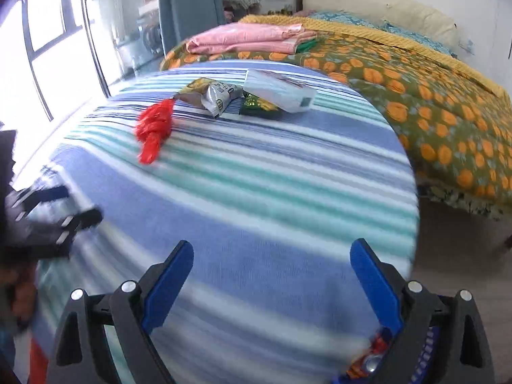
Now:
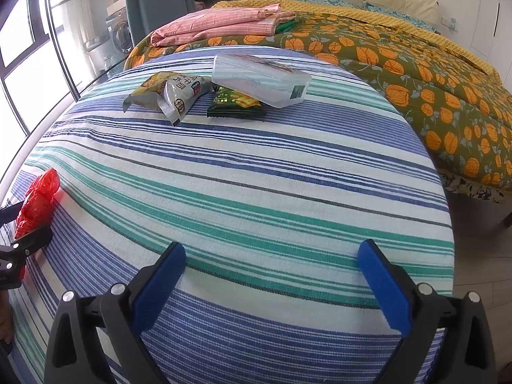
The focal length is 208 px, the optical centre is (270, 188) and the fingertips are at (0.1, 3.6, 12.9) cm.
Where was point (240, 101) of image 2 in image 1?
[263, 106]
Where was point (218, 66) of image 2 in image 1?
[248, 79]
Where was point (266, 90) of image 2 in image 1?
[282, 99]
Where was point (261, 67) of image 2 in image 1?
[280, 82]
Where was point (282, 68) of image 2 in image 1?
[296, 84]
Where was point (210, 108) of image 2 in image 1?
[241, 108]
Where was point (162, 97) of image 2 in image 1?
[204, 97]
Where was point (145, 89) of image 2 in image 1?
[191, 89]
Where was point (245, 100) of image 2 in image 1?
[267, 105]
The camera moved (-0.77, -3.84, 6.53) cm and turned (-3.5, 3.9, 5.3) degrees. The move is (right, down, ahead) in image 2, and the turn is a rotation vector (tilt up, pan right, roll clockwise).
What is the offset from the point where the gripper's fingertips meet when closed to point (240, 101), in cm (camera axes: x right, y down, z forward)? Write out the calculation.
Same point in image 1: (263, 106)
Lens distortion: small
With the camera's turn undone = (263, 106) rotated by (3.5, -3.9, -5.3) degrees = (240, 92)
Parallax in y = 92 - 101 = -9 px, too small to triangulate
Depth ≈ 17.7 cm
Right of the camera ≈ -2.7 cm
Down from the camera ≈ -7.9 cm
From the fingertips = (right, down, depth) - fingertips = (-2.7, -7.9, 17.7) - (0.1, 3.6, 12.9) = (-2.8, -11.5, 4.8) cm
Is that point where the fingertips would close? no
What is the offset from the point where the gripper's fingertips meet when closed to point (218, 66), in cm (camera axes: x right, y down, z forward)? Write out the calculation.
Same point in image 1: (248, 79)
Lens distortion: too large to triangulate
Depth ≈ 17.8 cm
Right of the camera ≈ -5.2 cm
Down from the camera ≈ -12.3 cm
From the fingertips = (right, down, depth) - fingertips = (-5.2, -12.3, 17.8) - (0.1, 3.6, 12.9) = (-5.3, -15.9, 4.9) cm
Is that point where the fingertips would close? no
